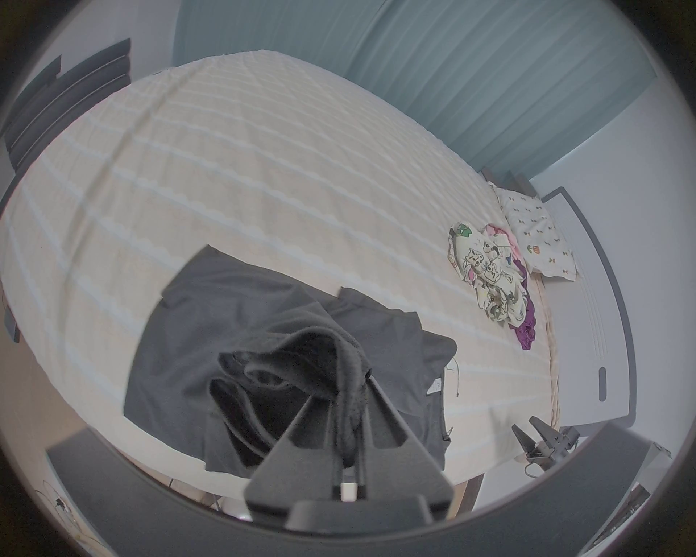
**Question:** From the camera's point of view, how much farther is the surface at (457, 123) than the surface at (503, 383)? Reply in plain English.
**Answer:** About 63.2 centimetres further away.

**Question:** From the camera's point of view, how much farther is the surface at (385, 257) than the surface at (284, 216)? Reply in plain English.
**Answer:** About 5.5 centimetres further away.

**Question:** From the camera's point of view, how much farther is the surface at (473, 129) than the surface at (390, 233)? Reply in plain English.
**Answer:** About 64.0 centimetres further away.

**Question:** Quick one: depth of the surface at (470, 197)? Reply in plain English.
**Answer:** Roughly 65.9 centimetres from the viewpoint.

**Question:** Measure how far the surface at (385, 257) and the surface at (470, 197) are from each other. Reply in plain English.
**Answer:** ~65.2 centimetres

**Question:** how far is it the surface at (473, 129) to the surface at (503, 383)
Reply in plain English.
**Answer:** Looks like 157.0 centimetres.

